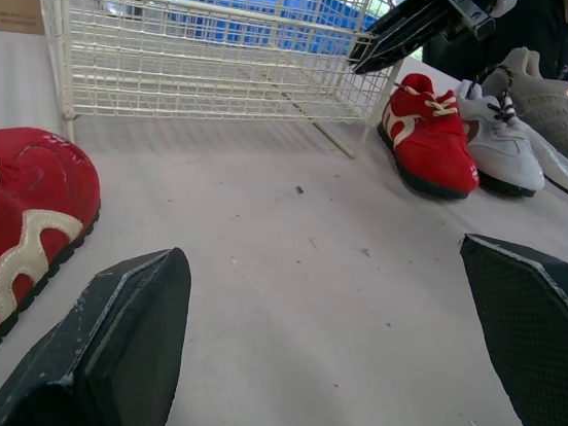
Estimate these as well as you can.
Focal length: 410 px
Input: need width of the red shoe near [421, 128]
(A) 9 mm
(B) 66 mm
(C) 34 mm
(D) 17 mm
Output: (B)
Input: How far off is the small white shoe near [499, 144] from whoever took this picture?
(A) 227 mm
(B) 399 mm
Output: (B)
Input: Guess how far the red shoe near [421, 128] is from the lens.
(A) 382 mm
(B) 111 mm
(C) 253 mm
(D) 168 mm
Output: (A)
Input: What's the distance between the small white shoe near [499, 144] and the red shoe near [421, 128]?
(A) 182 mm
(B) 85 mm
(C) 58 mm
(D) 125 mm
Output: (B)
